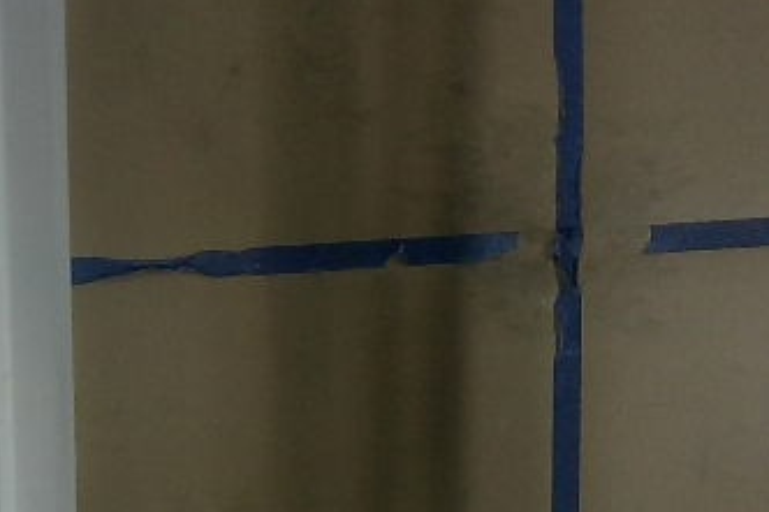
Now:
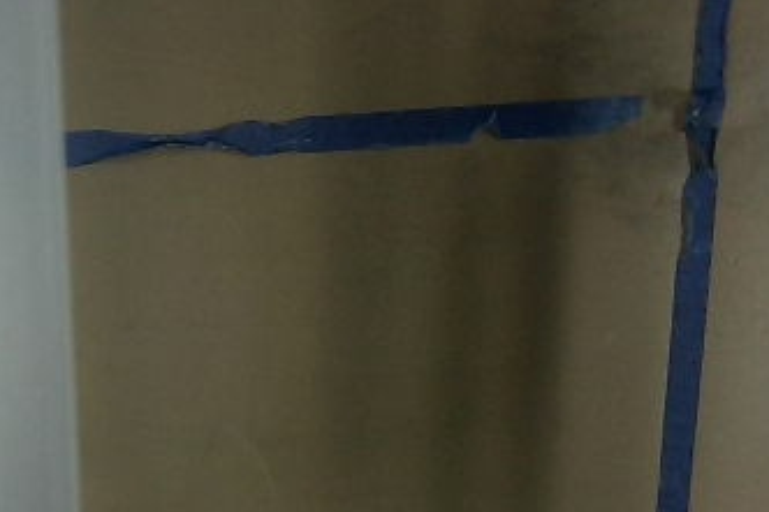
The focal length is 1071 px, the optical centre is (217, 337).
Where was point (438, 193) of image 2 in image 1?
[361, 307]
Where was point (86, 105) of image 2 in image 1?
[86, 237]
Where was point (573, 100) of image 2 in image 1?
[463, 236]
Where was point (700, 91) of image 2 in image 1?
[562, 229]
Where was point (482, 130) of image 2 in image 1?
[394, 259]
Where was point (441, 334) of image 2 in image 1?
[367, 420]
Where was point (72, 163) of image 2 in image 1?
[75, 281]
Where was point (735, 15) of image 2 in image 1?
[585, 171]
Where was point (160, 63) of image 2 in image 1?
[143, 207]
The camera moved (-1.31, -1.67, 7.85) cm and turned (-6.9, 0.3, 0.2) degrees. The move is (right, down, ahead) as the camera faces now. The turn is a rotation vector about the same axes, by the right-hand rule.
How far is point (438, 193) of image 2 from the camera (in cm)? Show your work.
In image 1: (361, 307)
Lens distortion: small
Corrected for the turn = (361, 307) rotated by (6.9, -0.3, -0.2) degrees = (356, 176)
Parallax in x = 356 - 438 = -82 px
Pixels from centre = 356 - 217 = 139 px
Depth = (focal length * move right - pixels from centre * move ahead) / parallax = (1071 * (-1.31) - 139 * 7.85) / (-82) = (-1403.01 - 1091.15) / (-82) = -2494.16 / (-82) = 30.4 cm
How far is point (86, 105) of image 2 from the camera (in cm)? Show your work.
In image 1: (86, 237)
Lens distortion: small
Corrected for the turn = (86, 237) rotated by (6.9, -0.3, -0.2) degrees = (77, 105)
Parallax in x = 77 - 86 = -9 px, too small to triangulate
Estimated depth ~ 29.5 cm
